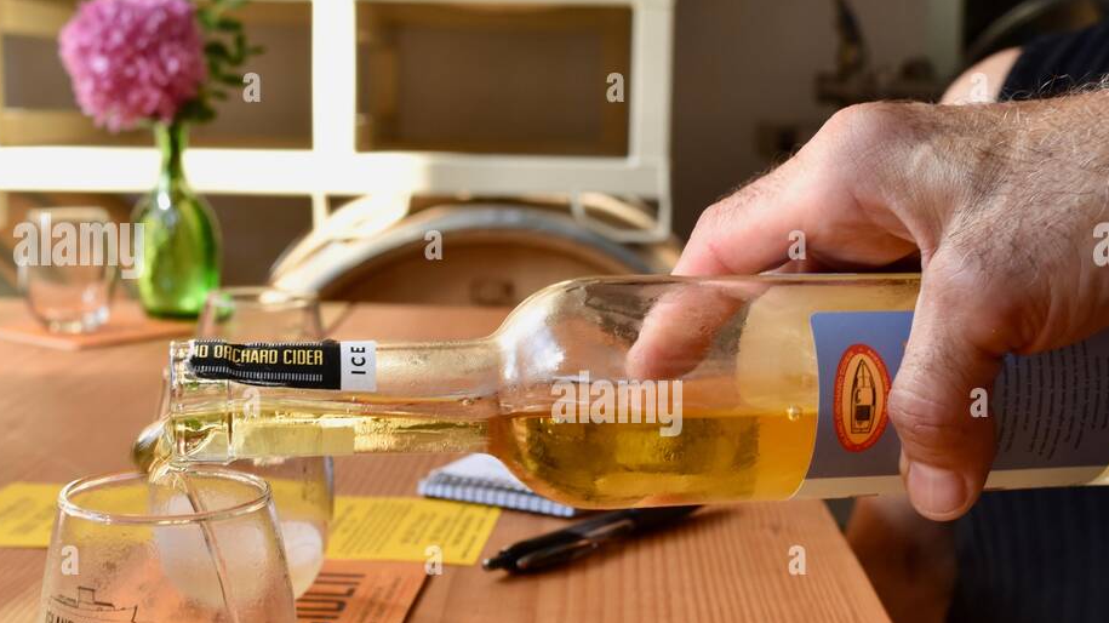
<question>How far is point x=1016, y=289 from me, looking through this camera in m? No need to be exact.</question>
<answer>It's roughly 0.69 m from the lens.</answer>
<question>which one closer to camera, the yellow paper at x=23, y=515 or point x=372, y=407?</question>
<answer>Point x=372, y=407, it seems.</answer>
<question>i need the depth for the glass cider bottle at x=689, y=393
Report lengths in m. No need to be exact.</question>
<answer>Roughly 0.74 m.</answer>
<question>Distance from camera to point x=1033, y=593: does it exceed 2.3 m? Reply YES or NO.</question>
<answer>NO</answer>
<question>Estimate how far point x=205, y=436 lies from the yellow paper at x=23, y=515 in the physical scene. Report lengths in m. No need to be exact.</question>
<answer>That's roughly 0.24 m.</answer>
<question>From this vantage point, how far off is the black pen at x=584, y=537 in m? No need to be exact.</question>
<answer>0.88 m.</answer>
